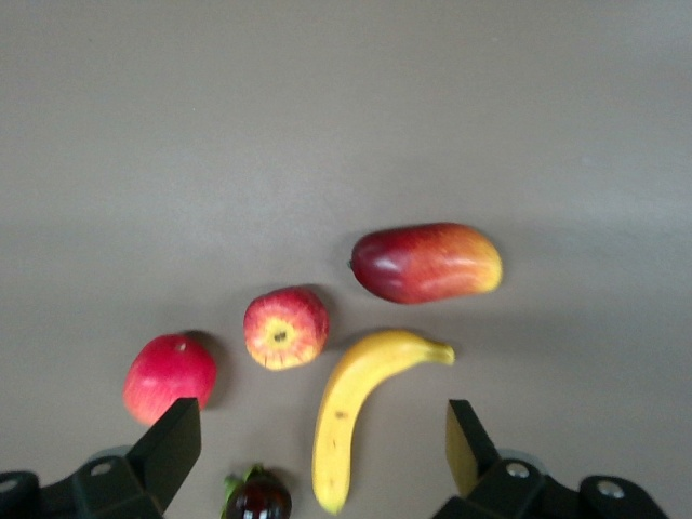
### To slide the apple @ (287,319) horizontally in the image until it touches the plain red fruit @ (428,262), which way does the apple move, right or left? Answer in JSON.
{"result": "right"}

### Sweeping the plain red fruit @ (428,262) farther from the apple: fingers go on which side of the plain red fruit @ (428,262), left or right, in the camera view? Answer in JSON.
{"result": "left"}

